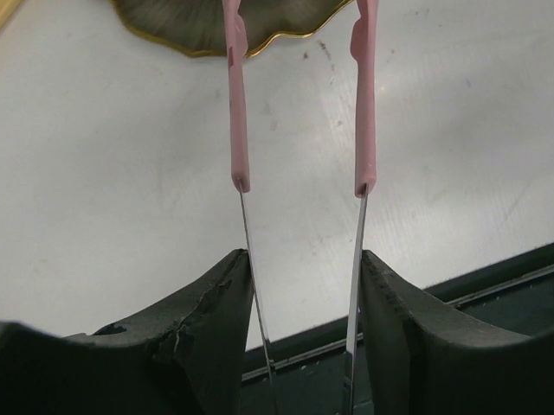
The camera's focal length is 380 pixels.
the surface at (320, 378) ↔ the surface at (275, 181) distance (metres) = 0.200
distance the surface at (149, 118) to the surface at (114, 178) (metres) = 0.058
lens-to-surface at (275, 181) distance (metres) = 0.326
